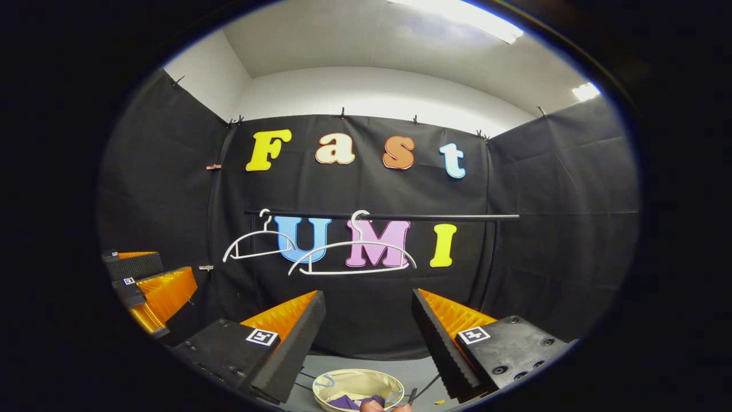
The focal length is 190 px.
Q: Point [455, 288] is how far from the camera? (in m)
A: Approximately 1.01 metres.
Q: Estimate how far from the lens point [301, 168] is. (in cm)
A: I'd estimate 95 centimetres.
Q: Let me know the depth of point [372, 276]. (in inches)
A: Somewhere near 37 inches.
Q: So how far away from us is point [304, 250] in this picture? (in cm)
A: Looks like 91 centimetres.
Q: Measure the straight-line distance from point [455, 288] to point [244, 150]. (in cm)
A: Straight line: 167 centimetres.
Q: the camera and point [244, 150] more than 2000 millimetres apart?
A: no
